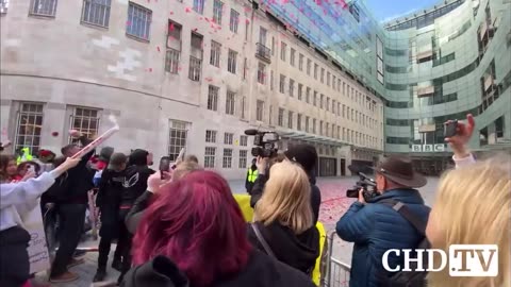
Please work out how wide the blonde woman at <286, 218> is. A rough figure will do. About 15 in
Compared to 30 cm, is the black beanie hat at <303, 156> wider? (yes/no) No
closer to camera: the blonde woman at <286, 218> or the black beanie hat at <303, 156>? The blonde woman
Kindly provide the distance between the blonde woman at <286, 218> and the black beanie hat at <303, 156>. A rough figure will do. About 40 in
